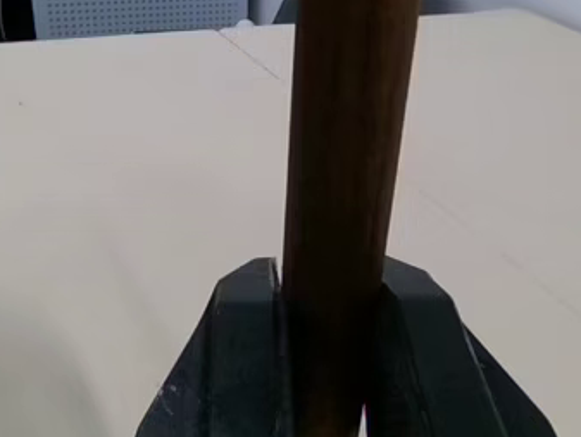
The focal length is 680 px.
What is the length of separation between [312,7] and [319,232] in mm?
24

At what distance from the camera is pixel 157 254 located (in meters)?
0.329

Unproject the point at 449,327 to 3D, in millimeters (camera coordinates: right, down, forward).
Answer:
(17, 12, 76)

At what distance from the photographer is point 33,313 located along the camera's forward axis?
0.284 metres

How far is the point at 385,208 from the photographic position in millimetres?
78

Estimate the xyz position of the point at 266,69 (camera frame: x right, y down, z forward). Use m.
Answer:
(-0.022, -0.130, 0.595)

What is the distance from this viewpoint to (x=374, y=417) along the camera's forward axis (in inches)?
3.21

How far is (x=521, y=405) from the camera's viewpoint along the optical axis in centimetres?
6.9

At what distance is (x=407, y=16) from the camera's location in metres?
0.069

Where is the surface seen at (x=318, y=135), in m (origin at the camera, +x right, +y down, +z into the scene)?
(0.003, -0.009, 0.073)

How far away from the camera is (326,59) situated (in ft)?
0.230

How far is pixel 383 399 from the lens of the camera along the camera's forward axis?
78 millimetres

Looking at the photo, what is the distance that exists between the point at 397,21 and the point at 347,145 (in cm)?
1.4

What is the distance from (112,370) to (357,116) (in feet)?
0.697

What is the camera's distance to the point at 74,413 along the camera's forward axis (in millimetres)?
238

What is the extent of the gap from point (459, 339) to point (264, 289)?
0.91 inches
